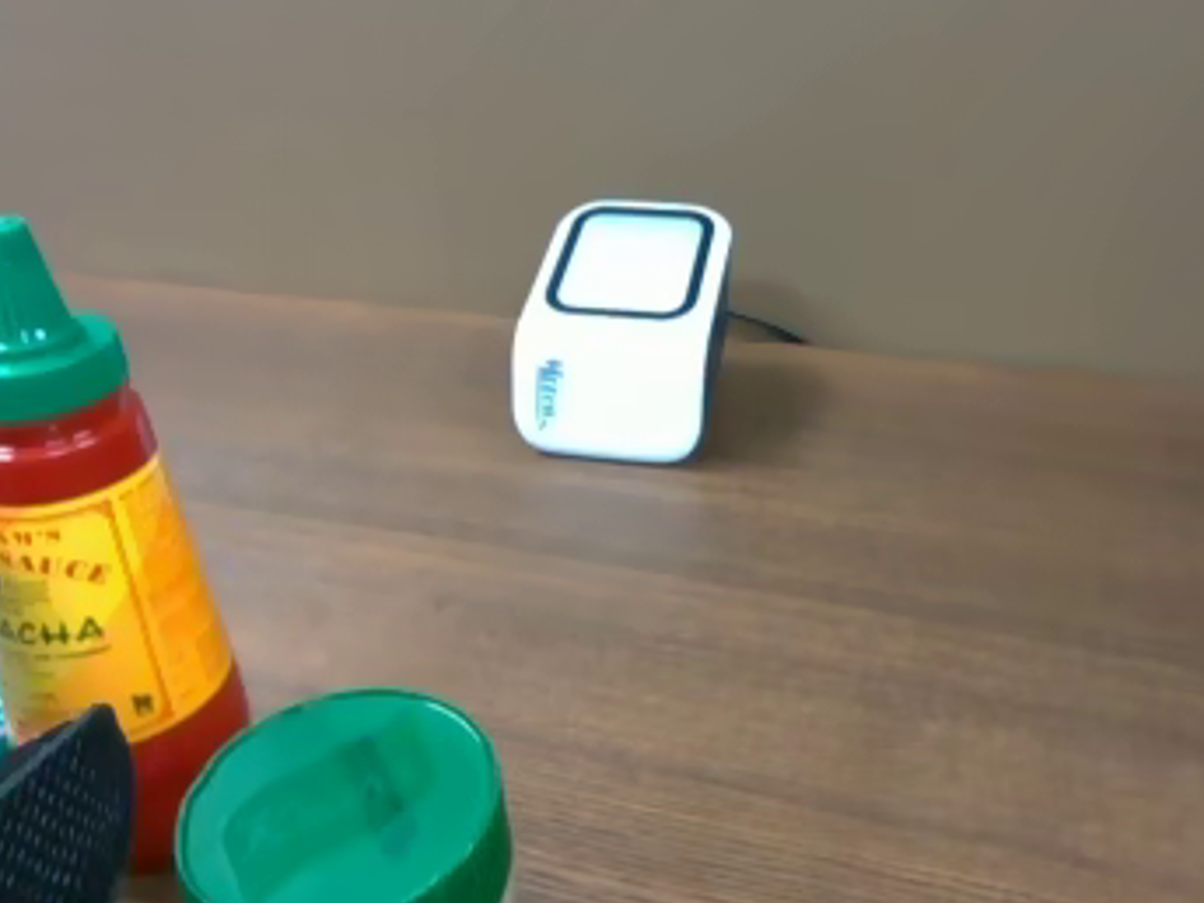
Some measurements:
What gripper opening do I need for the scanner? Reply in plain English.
A gripper closing on the scanner needs an opening of about 0.092 metres.

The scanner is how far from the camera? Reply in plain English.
The scanner sits 0.513 metres from the camera.

